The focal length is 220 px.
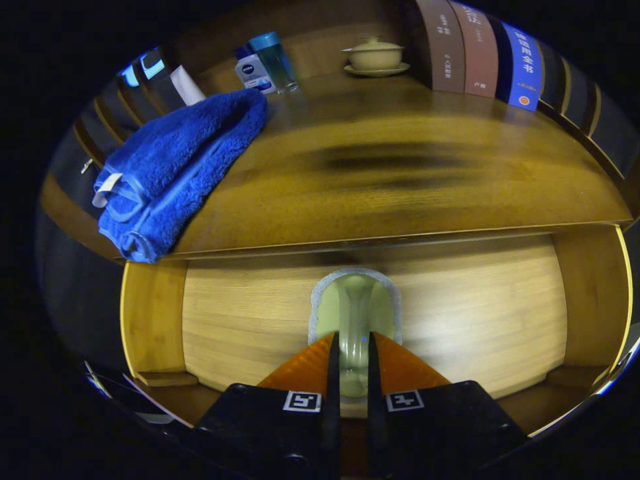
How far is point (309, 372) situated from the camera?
0.08m

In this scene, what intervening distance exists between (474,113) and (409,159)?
0.349 ft

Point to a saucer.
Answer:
[377,73]

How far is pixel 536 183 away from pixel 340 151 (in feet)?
0.42

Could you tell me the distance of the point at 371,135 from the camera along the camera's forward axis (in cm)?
13.0

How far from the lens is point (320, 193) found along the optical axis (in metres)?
0.12

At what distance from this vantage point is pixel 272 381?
0.07 metres

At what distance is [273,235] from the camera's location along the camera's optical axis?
4.35 inches

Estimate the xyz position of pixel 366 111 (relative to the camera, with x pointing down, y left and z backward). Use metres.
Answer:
(-0.123, -0.033, -0.149)

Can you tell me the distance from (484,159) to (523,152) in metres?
0.04

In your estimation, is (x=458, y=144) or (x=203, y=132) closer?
(x=458, y=144)

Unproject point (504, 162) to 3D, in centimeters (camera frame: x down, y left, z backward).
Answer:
(-5.9, -11.0, -9.1)

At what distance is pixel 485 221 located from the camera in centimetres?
8.0

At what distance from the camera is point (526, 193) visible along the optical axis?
0.255 feet

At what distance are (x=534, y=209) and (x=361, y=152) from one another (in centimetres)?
10.9

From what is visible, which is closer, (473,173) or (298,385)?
(298,385)

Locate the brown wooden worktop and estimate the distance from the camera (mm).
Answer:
[404, 180], 104 mm

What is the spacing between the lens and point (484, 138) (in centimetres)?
10.4

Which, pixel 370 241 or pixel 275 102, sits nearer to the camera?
pixel 370 241
